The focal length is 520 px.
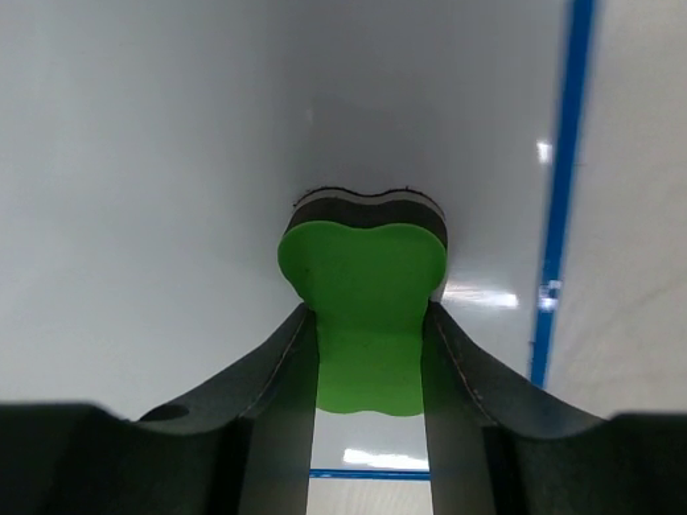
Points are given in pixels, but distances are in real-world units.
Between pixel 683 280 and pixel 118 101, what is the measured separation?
6.18 inches

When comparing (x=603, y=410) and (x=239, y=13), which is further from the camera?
(x=603, y=410)

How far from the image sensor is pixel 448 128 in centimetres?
12.1

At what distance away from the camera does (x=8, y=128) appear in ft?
0.447

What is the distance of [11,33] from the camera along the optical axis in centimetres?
12.1

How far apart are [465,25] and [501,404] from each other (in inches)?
3.05

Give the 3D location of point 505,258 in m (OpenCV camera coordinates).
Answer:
(0.045, 0.000, 0.142)

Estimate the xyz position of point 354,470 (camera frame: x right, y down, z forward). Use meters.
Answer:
(0.005, 0.092, 0.223)

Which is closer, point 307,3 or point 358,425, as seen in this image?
point 307,3

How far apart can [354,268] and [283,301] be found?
4.6cm

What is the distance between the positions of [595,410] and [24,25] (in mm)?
202

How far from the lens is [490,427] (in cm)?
6.3

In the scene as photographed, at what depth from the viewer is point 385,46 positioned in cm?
11.1

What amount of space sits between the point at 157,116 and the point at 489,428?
0.351 ft

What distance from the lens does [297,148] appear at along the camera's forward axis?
5.09 inches

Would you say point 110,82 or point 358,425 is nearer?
point 110,82

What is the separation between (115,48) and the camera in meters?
0.120

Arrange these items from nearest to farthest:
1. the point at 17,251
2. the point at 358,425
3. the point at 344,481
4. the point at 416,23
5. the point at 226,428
the point at 226,428 < the point at 416,23 < the point at 17,251 < the point at 358,425 < the point at 344,481

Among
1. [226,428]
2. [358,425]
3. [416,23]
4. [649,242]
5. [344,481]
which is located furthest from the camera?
[344,481]

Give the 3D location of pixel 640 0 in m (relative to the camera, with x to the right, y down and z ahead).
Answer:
(0.060, -0.052, 0.099)

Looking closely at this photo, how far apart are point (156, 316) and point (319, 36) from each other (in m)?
0.106

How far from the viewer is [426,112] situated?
119 millimetres

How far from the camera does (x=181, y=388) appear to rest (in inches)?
7.70
